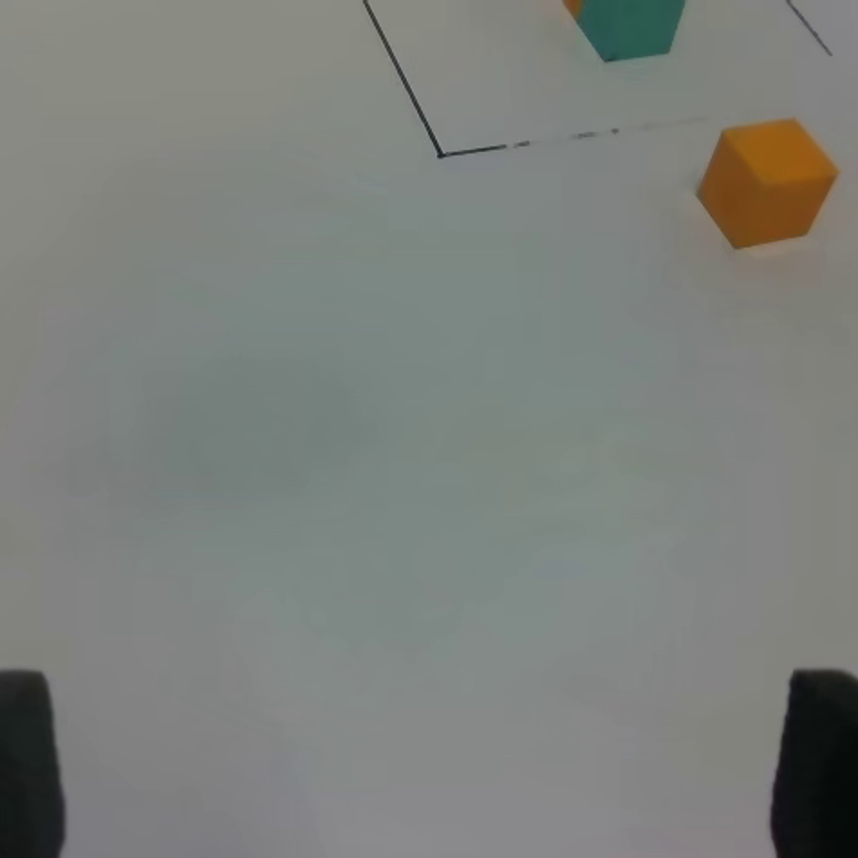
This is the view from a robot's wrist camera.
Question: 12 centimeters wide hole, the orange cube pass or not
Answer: yes

